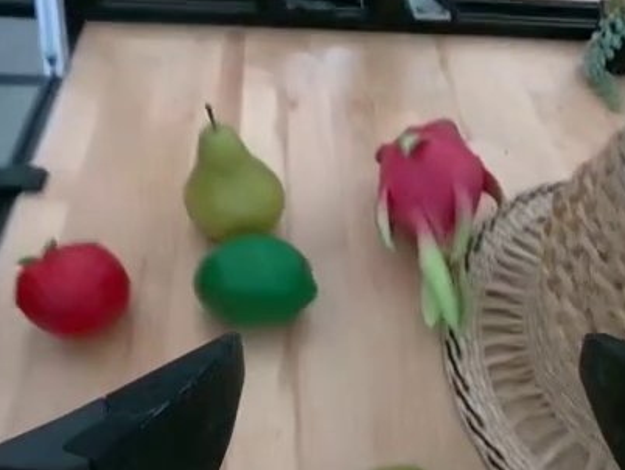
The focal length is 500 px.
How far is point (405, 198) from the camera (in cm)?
38.9
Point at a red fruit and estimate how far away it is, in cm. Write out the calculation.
Position in the image: (72, 285)
Opposite edges: (71, 335), (74, 244)
Apparent size = sqrt((74 - 71)^2 + (335 - 244)^2) = 91 px
Physical size: about 6.0 cm
Depth = focal length * physical size / apparent size = 500 * 6.0 / 91 = 33.0 cm
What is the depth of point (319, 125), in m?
0.515
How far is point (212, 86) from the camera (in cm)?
53.3
